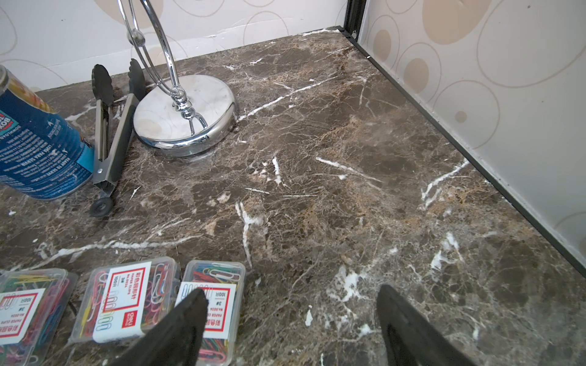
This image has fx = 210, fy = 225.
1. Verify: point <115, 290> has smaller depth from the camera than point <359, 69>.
Yes.
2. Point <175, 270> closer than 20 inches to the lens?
Yes.
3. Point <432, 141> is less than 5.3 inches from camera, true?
No.
